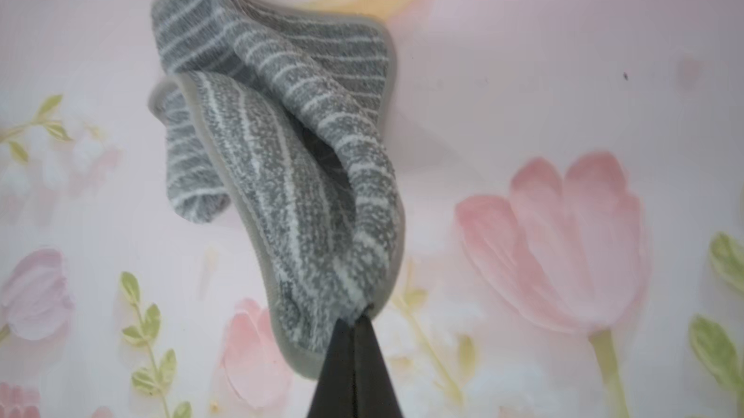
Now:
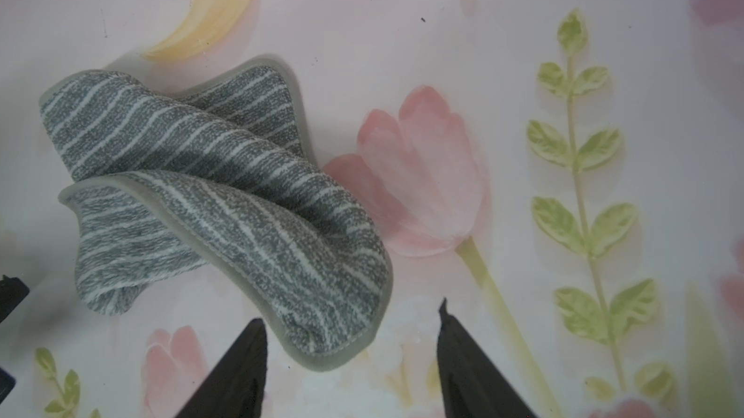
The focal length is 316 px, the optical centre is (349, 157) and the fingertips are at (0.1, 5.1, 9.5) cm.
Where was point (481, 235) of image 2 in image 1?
[622, 332]
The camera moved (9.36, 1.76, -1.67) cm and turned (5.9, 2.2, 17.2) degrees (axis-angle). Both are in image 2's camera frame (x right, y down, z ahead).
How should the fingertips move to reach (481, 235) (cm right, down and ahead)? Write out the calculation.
Same point in image 1: (622, 332)
Lens distortion: small
With the camera's turn undone = (622, 332) rotated by (-5.9, -2.2, -17.2) degrees = (659, 279)
Parallax in x = 659 - 481 = 178 px
Pixels from centre = 659 - 349 = 310 px
Depth = (focal length × move right - pixels from centre × move ahead) / parallax = (316 × 9.36 - 310 × (-1.67)) / 178 = (2957.76 - (-517.7)) / 178 = 3475.46 / 178 = 19.5 cm
Right of the camera ≈ 8.2 cm
Down from the camera ≈ 4.5 cm
Offset = (right, down, depth) - fingertips = (8.2, 4.5, 19.5) - (0.1, 5.1, 9.5) = (8.1, -0.6, 10.0) cm
Between the fingers? no
